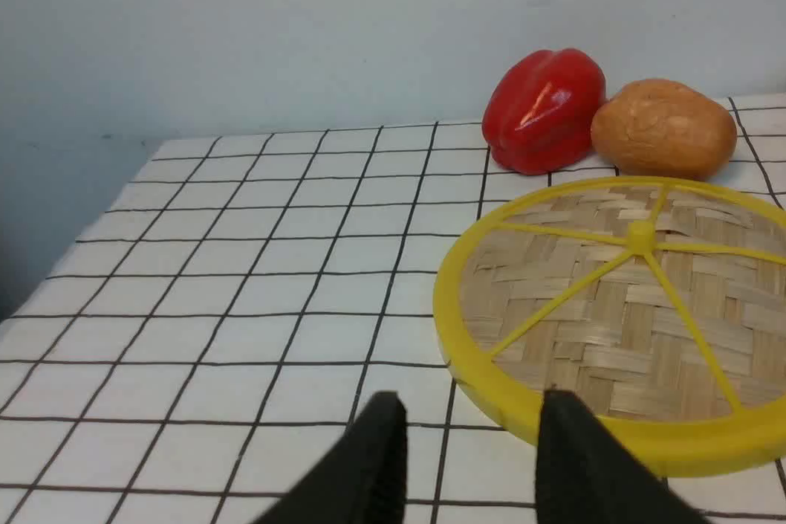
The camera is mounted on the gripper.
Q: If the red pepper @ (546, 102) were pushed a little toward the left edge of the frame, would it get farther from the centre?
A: no
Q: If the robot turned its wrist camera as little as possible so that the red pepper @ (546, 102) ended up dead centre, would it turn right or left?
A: right
